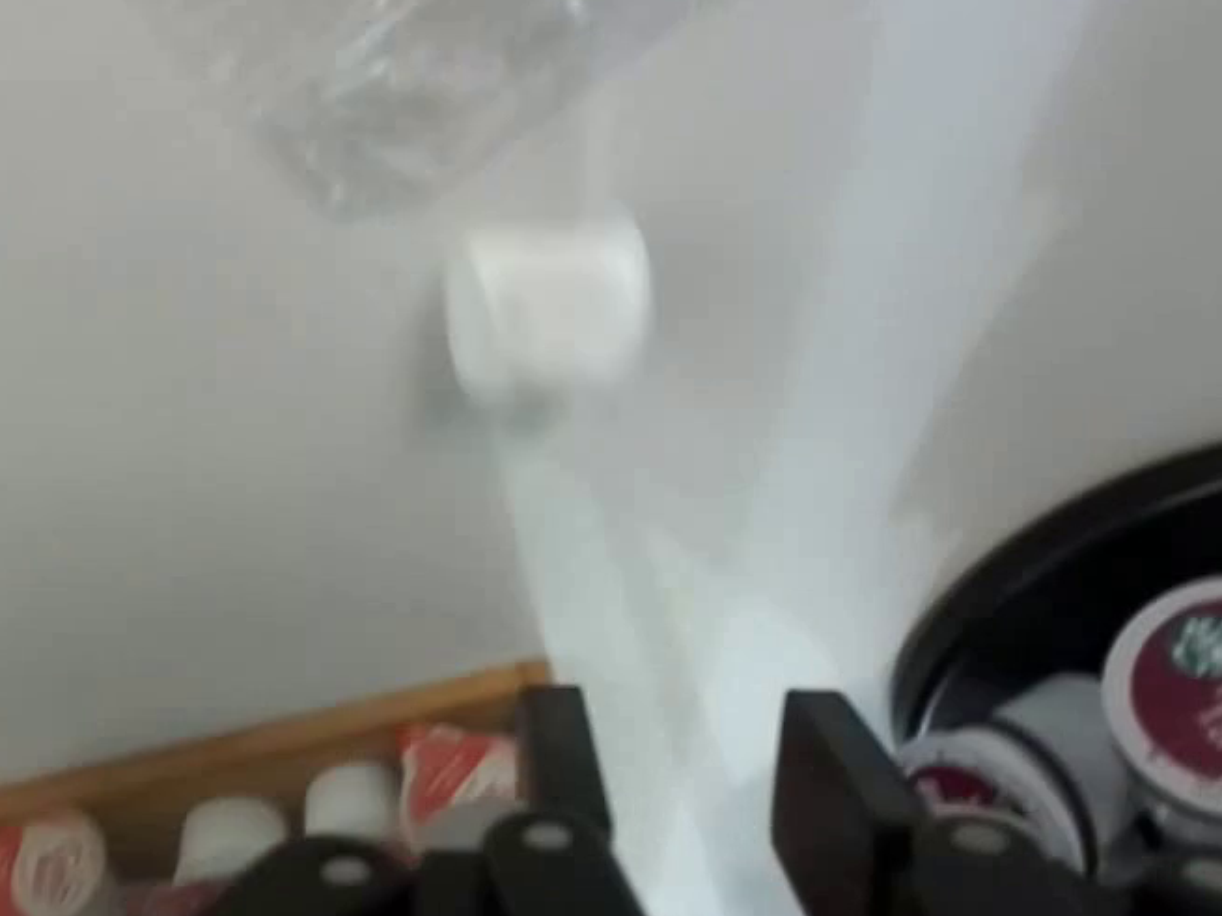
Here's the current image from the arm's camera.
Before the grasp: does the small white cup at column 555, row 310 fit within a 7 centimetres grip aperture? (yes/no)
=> Yes
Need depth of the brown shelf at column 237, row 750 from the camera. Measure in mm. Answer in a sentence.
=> From where the picture was taken, the brown shelf at column 237, row 750 is about 334 millimetres away.
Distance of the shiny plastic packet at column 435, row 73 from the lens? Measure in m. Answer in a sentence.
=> The camera is separated from the shiny plastic packet at column 435, row 73 by 0.223 metres.
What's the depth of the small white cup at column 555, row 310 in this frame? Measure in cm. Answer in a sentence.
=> The small white cup at column 555, row 310 lies at roughly 26.0 centimetres from the camera.
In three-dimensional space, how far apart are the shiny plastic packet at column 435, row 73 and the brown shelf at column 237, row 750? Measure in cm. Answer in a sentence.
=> In the real scene, the shiny plastic packet at column 435, row 73 and the brown shelf at column 237, row 750 are separated by 17.0 centimetres, point to point.
